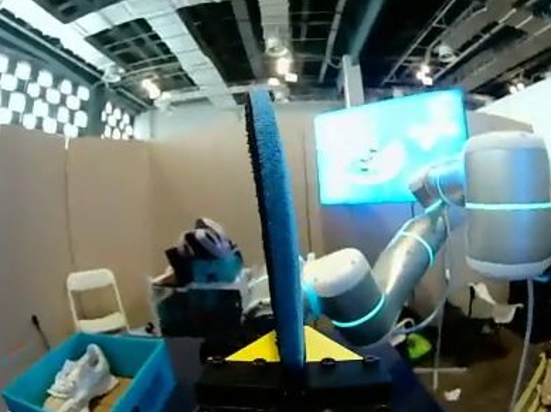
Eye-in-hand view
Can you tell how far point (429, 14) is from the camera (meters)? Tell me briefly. Around 4.15 m.
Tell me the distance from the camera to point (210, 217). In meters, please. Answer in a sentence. Point (210, 217) sits about 2.50 m away.
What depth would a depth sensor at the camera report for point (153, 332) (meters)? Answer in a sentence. I'd say 2.49 m.
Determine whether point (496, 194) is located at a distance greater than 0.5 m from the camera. No.
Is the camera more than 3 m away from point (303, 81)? Yes.
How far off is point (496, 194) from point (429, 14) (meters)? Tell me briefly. About 5.83 m apart.
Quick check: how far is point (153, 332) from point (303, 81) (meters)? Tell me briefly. About 6.35 m.
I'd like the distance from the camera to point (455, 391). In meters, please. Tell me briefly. Around 1.33 m.
